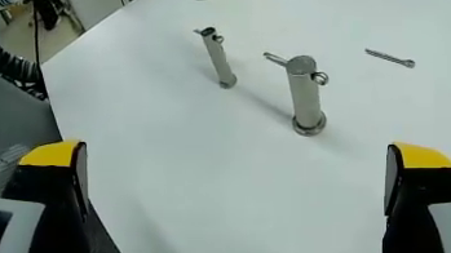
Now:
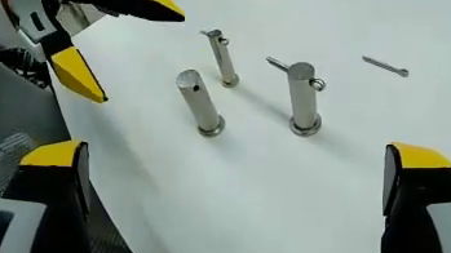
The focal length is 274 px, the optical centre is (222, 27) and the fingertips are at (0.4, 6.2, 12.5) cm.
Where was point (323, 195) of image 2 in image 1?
[327, 197]
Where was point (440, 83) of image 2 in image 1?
[445, 72]
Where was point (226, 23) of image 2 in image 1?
[220, 21]
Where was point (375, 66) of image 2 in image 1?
[378, 59]
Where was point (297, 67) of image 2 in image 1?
[297, 61]
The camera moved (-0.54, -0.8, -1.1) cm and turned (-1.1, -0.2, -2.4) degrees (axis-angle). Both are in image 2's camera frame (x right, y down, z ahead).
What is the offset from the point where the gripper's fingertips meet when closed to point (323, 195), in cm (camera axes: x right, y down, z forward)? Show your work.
In image 1: (327, 197)
Lens distortion: too large to triangulate
Depth by eye ≈ 15.8 cm
Right of the camera ≈ 7.1 cm
Down from the camera ≈ 11.9 cm
From the fingertips = (right, down, depth) − fingertips = (7.1, 11.9, 15.8) − (0.4, 6.2, 12.5) = (6.7, 5.7, 3.3) cm
Between the fingers? no
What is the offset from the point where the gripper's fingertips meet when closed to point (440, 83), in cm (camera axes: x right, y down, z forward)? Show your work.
In image 1: (445, 72)
Lens distortion: too large to triangulate
Depth by eye ≈ 19.6 cm
Right of the camera ≈ 20.6 cm
Down from the camera ≈ 5.3 cm
From the fingertips = (right, down, depth) − fingertips = (20.6, 5.3, 19.6) − (0.4, 6.2, 12.5) = (20.2, -0.9, 7.1) cm
Between the fingers? no
